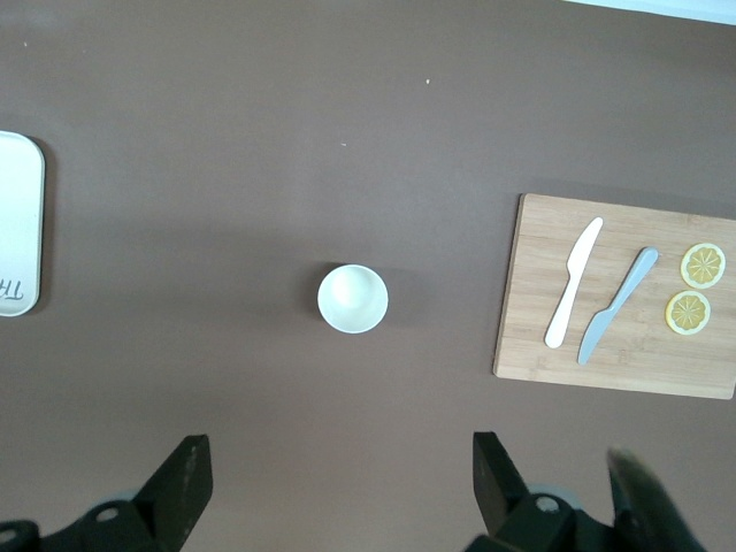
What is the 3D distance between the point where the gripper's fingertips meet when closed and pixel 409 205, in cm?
42.2

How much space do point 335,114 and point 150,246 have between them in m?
0.279

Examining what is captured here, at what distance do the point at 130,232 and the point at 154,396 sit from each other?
0.691ft

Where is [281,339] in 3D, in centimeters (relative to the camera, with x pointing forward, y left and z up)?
(56.9, 11.4, -7.9)

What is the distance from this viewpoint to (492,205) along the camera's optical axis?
21.98 inches

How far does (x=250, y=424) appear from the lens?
581 millimetres

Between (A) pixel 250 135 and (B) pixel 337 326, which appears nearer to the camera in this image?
(B) pixel 337 326

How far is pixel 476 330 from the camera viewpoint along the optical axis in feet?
1.897

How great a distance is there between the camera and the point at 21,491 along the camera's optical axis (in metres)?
0.580

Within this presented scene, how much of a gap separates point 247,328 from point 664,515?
0.518m

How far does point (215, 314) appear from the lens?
56.1 cm

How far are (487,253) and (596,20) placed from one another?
310 mm

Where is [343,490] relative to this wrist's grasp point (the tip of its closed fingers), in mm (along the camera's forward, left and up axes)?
(435, 26, -228)

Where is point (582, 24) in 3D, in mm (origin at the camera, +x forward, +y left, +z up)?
(534, -257, 307)

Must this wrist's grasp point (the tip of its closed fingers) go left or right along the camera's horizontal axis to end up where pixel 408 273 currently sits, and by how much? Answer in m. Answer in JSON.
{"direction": "right", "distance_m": 0.059}

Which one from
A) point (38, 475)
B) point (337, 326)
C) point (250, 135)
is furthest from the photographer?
point (38, 475)

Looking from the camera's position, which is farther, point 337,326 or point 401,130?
point 401,130

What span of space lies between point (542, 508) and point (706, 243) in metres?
0.607

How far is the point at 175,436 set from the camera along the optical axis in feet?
1.899

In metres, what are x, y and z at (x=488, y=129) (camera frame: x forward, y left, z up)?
(0.546, -0.145, 0.183)

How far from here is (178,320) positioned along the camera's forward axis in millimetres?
560

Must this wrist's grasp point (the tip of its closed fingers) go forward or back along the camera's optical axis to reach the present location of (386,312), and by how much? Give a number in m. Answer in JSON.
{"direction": "forward", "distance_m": 0.407}

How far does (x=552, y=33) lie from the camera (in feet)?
1.751

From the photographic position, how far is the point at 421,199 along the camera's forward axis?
554mm

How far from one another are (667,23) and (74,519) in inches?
38.85

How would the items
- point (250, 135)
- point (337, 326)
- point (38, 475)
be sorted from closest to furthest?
point (337, 326)
point (250, 135)
point (38, 475)

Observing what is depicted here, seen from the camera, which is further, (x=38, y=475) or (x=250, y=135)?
(x=38, y=475)
